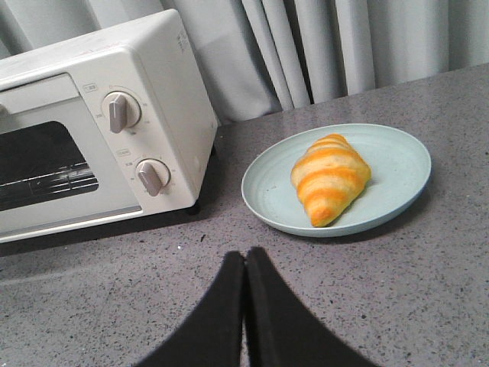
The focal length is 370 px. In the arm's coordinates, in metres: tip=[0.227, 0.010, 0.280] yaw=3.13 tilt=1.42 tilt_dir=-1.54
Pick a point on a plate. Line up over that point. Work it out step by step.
Plate: pixel (398, 158)
Going straight down, the gripper lands: below the picture
Error right in the picture: about 0.132 m
Error up in the picture: about 0.284 m
Picture right, in the arm's axes = (cos(yaw), sin(yaw)) = (cos(3.13), sin(3.13)) = (-1.000, 0.012)
Picture up, in the arm's axes = (-sin(yaw), cos(yaw)) = (-0.012, -1.000)
Move = error right * picture right + error up * picture up = 0.132 * (-1.000, 0.012) + 0.284 * (-0.012, -1.000) = (-0.135, -0.282) m
New position = tip + move = (0.227, 0.010) + (-0.135, -0.282) = (0.092, -0.272) m
Distance to move = sqrt((-0.135)^2 + (-0.282)^2) = 0.313 m
Lined up to begin with (within 0.02 m)? 0.313 >= 0.02, so no
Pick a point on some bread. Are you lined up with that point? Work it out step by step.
Bread: pixel (328, 177)
Going straight down, the gripper lands: below the picture
Error right in the picture: about 0.049 m
Error up in the picture: about 0.234 m
Picture right, in the arm's axes = (cos(yaw), sin(yaw)) = (cos(3.13), sin(3.13)) = (-1.000, 0.012)
Picture up, in the arm's axes = (-sin(yaw), cos(yaw)) = (-0.012, -1.000)
Move = error right * picture right + error up * picture up = 0.049 * (-1.000, 0.012) + 0.234 * (-0.012, -1.000) = (-0.052, -0.233) m
New position = tip + move = (0.227, 0.010) + (-0.052, -0.233) = (0.175, -0.223) m
Distance to move = sqrt((-0.052)^2 + (-0.233)^2) = 0.239 m
Lined up (within 0.02 m)? 0.239 >= 0.02, so no
